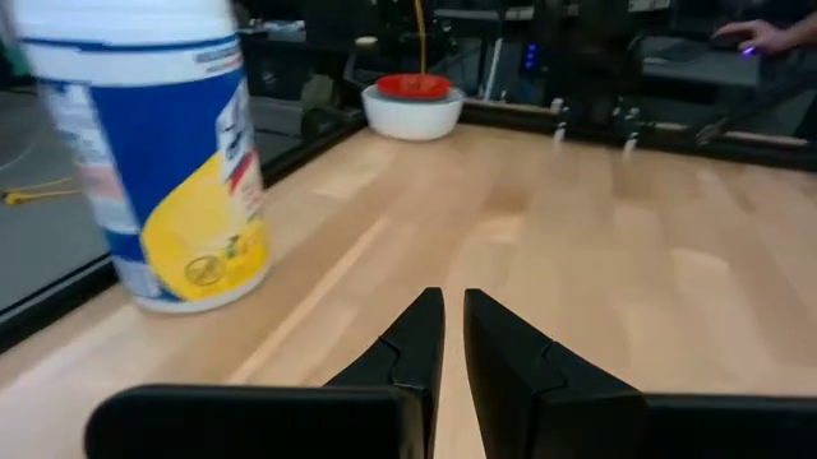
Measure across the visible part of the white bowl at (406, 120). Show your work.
Actual size ~ 14.7 cm
Opposite edges: (365, 112), (459, 115)
Size in the image = sqrt((459 - 365)**2 + (115 - 112)**2) = 94 px
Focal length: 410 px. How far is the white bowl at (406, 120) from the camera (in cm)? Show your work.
Depth = focal length * actual size / size in the image = 410 * 14.7 / 94 = 64.1 cm
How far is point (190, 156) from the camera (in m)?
0.246
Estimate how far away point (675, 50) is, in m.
1.124
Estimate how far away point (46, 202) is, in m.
2.124
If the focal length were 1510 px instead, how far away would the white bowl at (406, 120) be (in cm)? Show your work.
Depth = focal length * actual size / size in the image = 1510 * 14.7 / 94 = 236.1 cm
